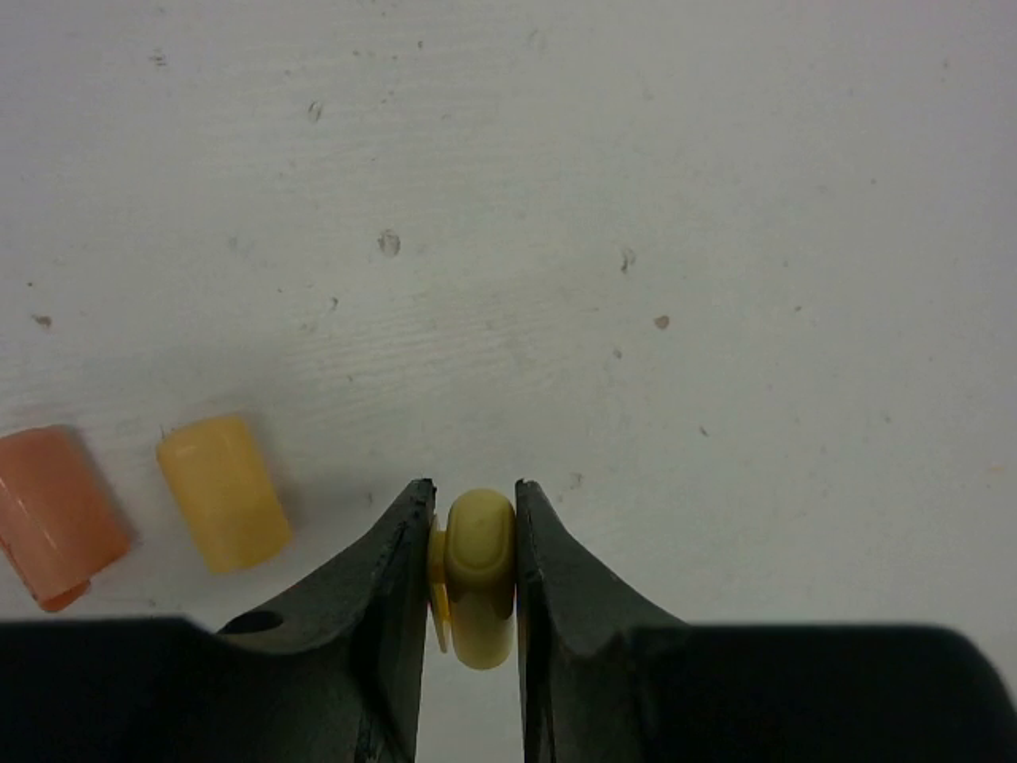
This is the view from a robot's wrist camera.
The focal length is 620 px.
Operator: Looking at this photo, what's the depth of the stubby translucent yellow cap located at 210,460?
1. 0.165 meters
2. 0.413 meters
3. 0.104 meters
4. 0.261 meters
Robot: 1.
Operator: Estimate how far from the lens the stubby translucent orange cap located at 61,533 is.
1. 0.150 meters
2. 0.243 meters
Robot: 1.
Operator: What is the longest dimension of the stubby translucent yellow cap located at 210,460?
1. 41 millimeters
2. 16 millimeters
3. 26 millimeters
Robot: 1.
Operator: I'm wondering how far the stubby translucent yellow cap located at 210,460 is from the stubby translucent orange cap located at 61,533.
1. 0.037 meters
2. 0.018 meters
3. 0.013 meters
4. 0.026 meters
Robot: 1.
